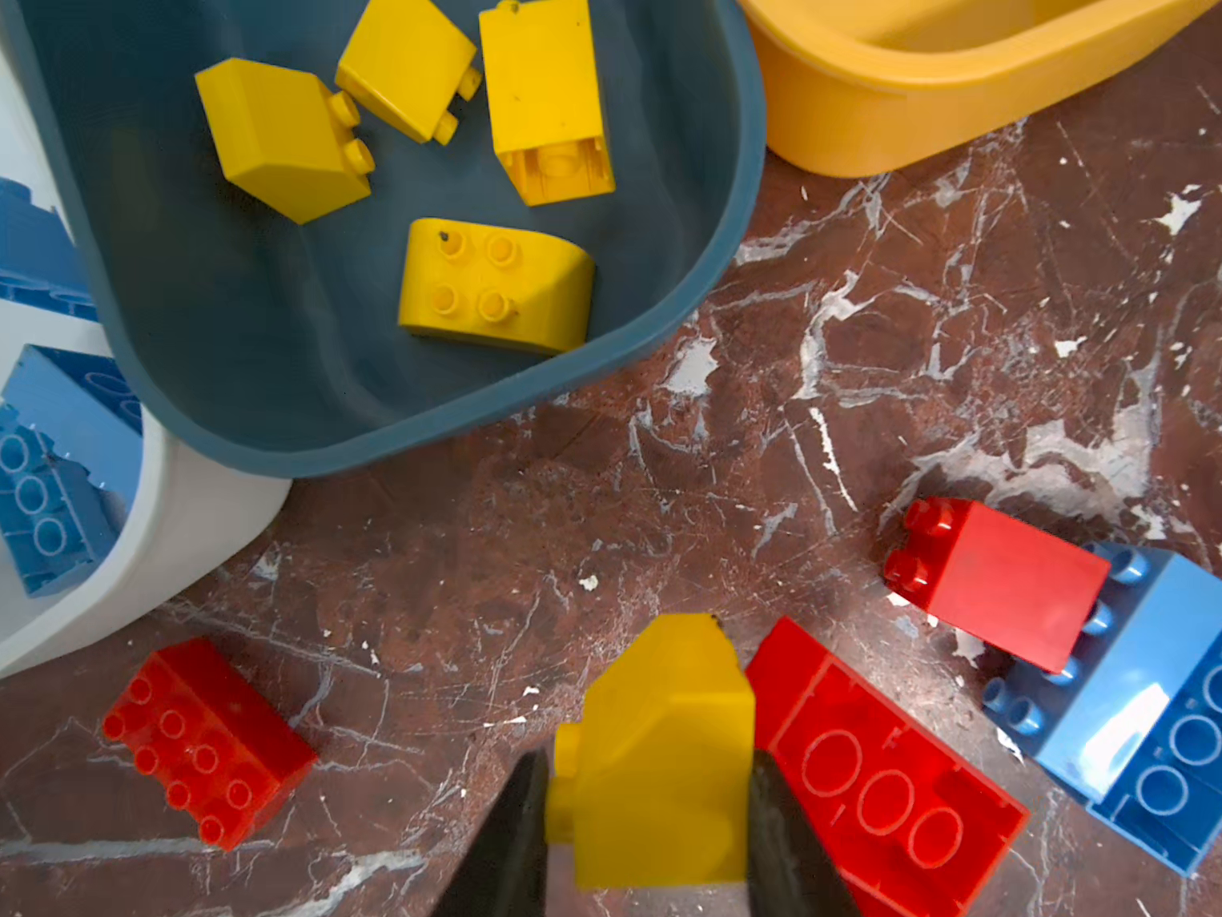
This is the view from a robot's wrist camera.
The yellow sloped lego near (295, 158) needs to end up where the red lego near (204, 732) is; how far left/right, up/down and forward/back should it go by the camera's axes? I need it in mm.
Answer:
45 mm left, 174 mm down, 20 mm forward
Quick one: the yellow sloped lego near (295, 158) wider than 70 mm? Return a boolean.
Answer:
False
